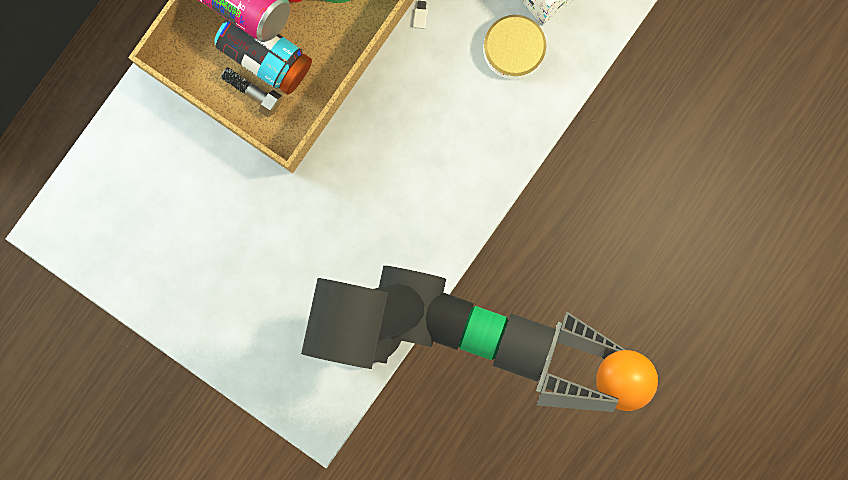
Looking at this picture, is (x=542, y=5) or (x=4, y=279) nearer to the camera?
(x=542, y=5)

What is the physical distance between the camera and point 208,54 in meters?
2.152

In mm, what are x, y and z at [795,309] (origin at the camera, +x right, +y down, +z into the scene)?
(703, 132, 2949)

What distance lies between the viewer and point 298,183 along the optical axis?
7.033 ft

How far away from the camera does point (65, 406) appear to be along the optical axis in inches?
115.60

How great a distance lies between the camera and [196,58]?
2.151 m

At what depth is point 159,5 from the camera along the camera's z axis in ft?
9.789

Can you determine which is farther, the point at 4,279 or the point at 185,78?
the point at 4,279

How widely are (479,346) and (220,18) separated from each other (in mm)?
678

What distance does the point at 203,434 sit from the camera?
9.624ft

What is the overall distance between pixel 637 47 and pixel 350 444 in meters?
0.932

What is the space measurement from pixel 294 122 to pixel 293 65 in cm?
9.2

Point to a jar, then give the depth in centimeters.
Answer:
(265, 57), 208.7 centimeters

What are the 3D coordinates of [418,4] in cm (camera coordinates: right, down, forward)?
(-0.8, -32.6, 215.3)

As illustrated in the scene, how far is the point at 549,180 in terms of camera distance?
2964 mm

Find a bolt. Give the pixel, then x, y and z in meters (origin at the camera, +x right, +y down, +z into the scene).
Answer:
(253, 92), at (-0.232, -0.201, 2.123)

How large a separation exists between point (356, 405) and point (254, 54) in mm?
495

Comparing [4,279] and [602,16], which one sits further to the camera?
[4,279]

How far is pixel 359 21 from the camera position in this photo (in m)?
2.155
